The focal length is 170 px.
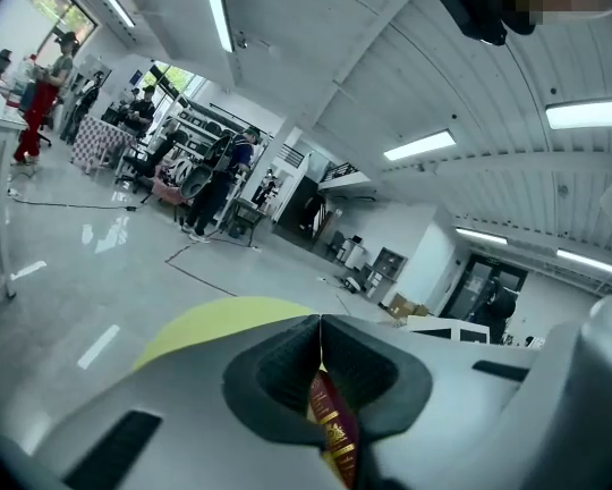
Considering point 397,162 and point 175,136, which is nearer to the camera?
point 175,136

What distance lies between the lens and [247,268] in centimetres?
215.0

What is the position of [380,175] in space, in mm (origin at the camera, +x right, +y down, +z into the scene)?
(1746, -1637, 3583)

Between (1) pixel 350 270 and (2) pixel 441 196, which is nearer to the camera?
(2) pixel 441 196

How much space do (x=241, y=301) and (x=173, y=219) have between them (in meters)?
2.490

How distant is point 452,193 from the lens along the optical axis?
2522 mm

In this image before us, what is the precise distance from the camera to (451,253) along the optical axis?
365.0 cm

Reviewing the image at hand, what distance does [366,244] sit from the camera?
4847 millimetres

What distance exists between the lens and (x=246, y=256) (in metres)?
2.445

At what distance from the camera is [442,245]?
350.7 cm

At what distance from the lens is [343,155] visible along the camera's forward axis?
337.1 centimetres

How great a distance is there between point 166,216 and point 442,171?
4.136 m

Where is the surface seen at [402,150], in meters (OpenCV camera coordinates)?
(1.291, -1.258, 1.863)

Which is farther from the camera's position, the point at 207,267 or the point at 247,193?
the point at 247,193

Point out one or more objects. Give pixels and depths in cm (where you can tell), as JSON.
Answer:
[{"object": "table", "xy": [221, 318], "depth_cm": 29.0}, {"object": "book", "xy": [336, 444]}]

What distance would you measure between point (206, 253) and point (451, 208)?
4652mm

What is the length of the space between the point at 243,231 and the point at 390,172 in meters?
3.309

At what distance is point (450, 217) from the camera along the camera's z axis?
10.963ft
